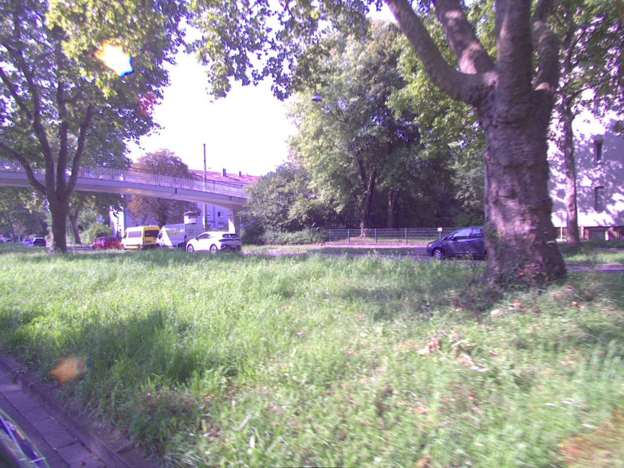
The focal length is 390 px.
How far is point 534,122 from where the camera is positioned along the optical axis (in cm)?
465

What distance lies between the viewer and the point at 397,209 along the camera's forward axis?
3362 centimetres

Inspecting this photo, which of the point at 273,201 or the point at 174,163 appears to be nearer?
the point at 273,201

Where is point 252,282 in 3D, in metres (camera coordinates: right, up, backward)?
(-1.10, -0.87, -7.18)

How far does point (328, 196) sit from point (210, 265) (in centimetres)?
2346

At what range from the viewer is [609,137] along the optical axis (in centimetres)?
2337

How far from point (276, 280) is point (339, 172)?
2744 cm

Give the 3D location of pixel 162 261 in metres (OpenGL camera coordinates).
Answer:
(-4.78, -0.87, -12.44)

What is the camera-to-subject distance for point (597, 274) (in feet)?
15.0

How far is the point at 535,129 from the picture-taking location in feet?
15.2

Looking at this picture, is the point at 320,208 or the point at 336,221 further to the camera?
the point at 320,208

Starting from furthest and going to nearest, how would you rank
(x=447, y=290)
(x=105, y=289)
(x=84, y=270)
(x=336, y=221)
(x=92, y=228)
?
(x=92, y=228), (x=336, y=221), (x=84, y=270), (x=105, y=289), (x=447, y=290)

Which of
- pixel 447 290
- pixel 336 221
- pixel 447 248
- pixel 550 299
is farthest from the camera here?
pixel 336 221

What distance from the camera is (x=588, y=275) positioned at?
4578mm

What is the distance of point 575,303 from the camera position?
4302 mm

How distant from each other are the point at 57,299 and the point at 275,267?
4509mm

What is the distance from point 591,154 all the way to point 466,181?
24749 mm

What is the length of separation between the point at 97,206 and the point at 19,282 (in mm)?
57948

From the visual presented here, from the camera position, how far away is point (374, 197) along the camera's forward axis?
119 feet

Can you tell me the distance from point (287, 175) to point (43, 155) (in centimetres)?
2172

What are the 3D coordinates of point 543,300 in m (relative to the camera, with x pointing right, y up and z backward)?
(2.62, -0.73, -4.40)

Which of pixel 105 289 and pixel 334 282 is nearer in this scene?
pixel 334 282

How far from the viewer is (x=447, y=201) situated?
47.7 meters
